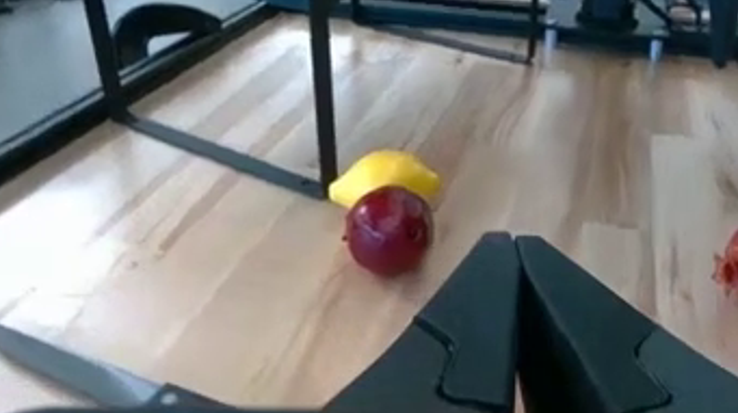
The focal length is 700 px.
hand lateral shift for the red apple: Left by 4.2 cm
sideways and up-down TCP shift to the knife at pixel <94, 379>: Left by 16.4 cm, down by 13.8 cm
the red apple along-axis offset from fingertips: 23.3 cm
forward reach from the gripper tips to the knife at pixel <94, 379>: 15.3 cm
